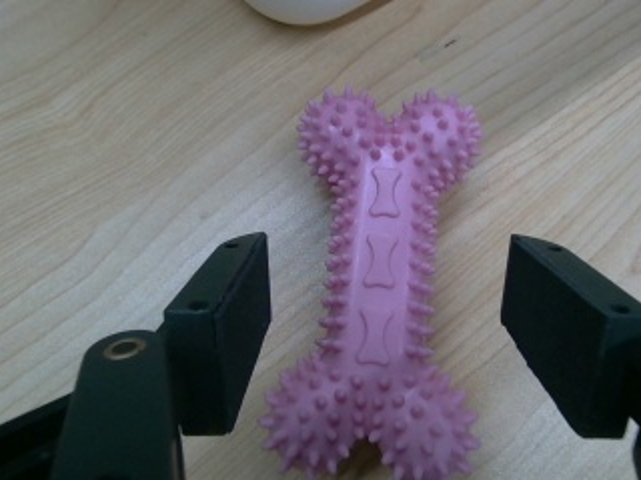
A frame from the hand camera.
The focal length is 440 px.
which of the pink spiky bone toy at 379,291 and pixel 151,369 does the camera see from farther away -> pink spiky bone toy at 379,291
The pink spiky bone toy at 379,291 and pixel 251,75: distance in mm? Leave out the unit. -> 108
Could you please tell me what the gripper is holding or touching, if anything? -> The gripper does not appear to be holding anything, as its jaws are open.
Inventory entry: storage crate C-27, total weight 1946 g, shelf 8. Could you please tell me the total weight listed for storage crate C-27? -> The total weight listed for storage crate C-27 is 1946 g.
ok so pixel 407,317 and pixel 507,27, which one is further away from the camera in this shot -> pixel 507,27
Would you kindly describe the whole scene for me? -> A pink bone-shaped toy covered in small spikes lies on a light wood-grain surface, between the open jaws of a gripper. Three small bone outlines run along the toy's smooth middle. Part of a smooth white object is visible at the top edge of the photo.
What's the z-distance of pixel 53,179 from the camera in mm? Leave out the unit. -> 170
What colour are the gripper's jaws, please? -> Black or very dark
